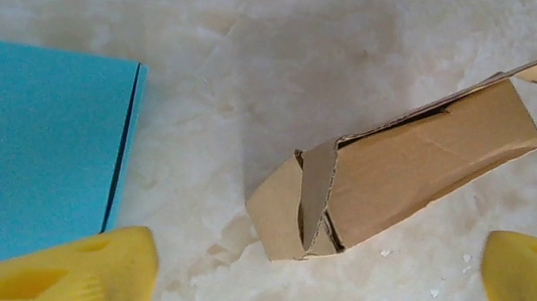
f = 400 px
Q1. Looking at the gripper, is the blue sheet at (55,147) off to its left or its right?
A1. left

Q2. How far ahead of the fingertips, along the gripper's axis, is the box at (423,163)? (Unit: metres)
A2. 0.102 m

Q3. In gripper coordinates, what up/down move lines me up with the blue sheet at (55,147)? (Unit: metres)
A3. 0.071 m down

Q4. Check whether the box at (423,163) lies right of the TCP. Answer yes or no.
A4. yes

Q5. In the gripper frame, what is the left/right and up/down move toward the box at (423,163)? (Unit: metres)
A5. 0.054 m right / 0.045 m down

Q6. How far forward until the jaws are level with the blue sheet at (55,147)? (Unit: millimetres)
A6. 156 mm

